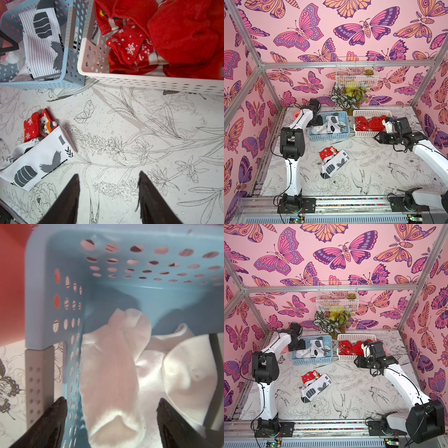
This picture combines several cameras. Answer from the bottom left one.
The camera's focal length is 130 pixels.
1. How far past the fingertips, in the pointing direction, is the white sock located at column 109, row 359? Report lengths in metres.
Roughly 0.026 m
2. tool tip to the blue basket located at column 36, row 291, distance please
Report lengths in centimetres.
Roughly 8.7 cm
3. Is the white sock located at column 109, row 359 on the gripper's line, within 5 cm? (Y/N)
Y
